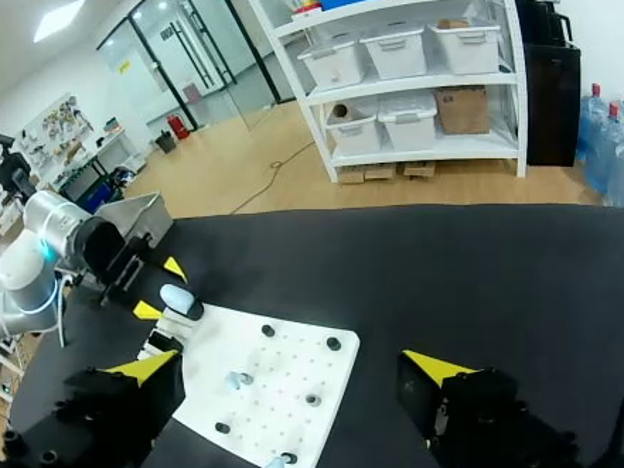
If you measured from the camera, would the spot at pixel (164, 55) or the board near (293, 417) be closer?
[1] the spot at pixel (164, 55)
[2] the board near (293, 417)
[2] the board near (293, 417)
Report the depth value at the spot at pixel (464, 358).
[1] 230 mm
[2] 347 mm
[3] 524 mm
[1] 230 mm
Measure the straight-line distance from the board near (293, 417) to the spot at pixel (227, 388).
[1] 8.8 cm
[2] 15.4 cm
[1] 8.8 cm
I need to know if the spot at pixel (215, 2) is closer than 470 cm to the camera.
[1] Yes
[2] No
[1] Yes
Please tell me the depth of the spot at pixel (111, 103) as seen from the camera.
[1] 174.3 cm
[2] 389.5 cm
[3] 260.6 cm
[2] 389.5 cm
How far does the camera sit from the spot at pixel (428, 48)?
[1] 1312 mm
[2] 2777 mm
[1] 1312 mm
